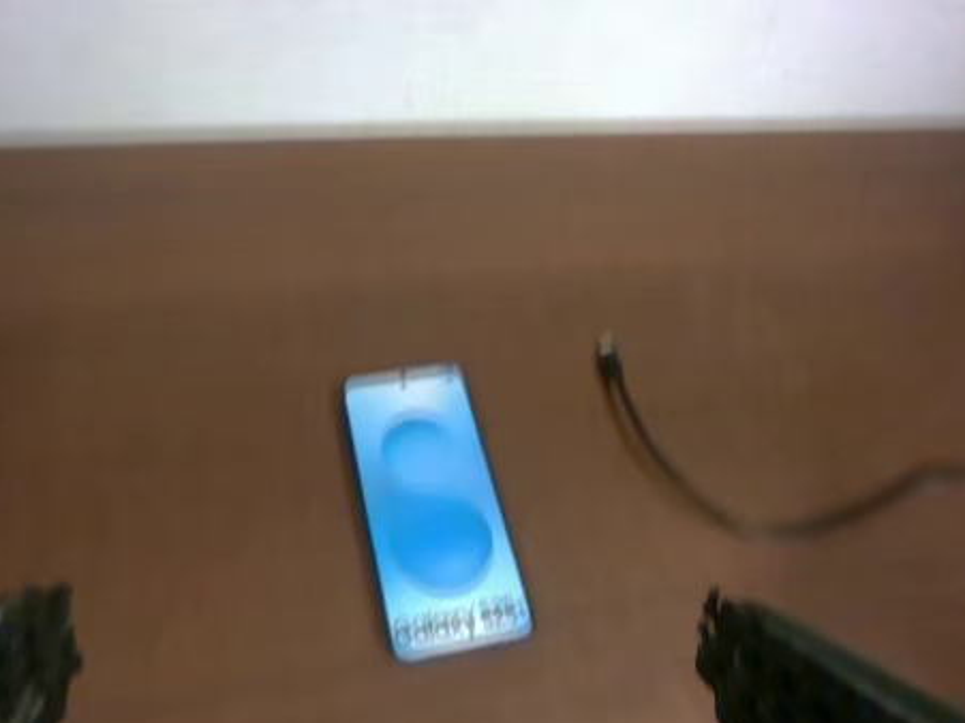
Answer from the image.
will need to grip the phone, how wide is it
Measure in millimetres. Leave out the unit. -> 72
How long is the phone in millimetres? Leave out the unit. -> 165
